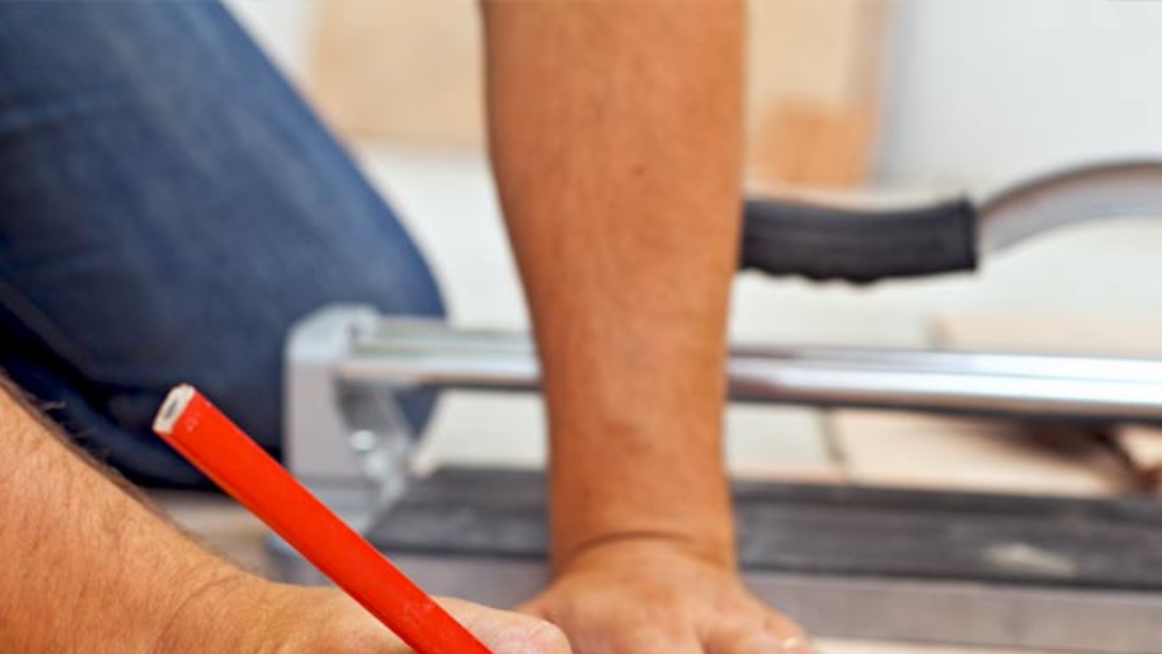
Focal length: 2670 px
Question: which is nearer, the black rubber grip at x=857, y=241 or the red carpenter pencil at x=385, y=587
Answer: the red carpenter pencil

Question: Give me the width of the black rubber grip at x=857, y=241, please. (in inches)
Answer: roughly 1.3 in

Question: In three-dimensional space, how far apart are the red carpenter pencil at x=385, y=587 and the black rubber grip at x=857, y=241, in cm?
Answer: roughly 54.8 cm

